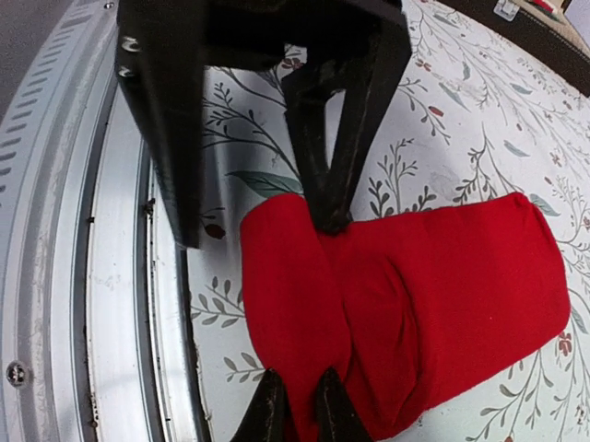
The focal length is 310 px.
Estimate how far from the lens the spot at pixel x=324, y=111 is. Answer in inches. 5.5
Estimate how far from the lens the spot at pixel x=167, y=199 is. Answer in inches. 3.2
Estimate how far from the lens the spot at pixel x=520, y=162 is. Answer in inches. 7.0
